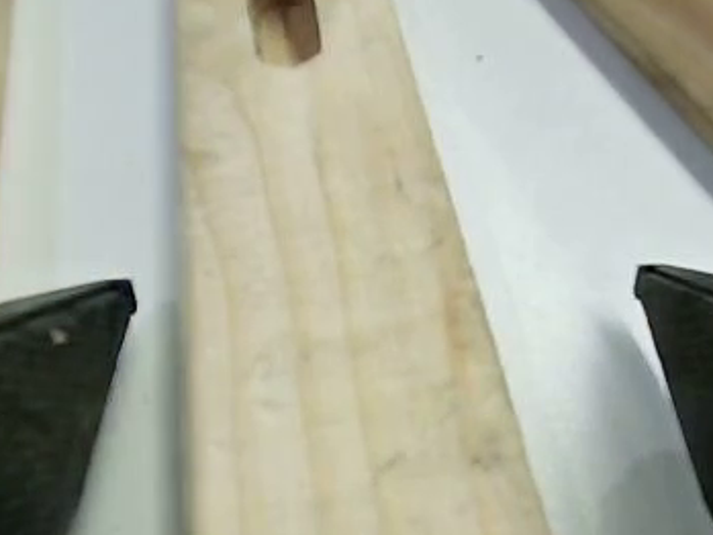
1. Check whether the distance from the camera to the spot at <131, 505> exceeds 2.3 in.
yes
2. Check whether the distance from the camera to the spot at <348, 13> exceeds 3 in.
yes
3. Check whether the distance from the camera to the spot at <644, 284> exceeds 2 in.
yes
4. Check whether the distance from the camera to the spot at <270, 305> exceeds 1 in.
yes
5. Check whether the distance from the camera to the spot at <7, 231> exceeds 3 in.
yes
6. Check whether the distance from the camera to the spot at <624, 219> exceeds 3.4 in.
yes
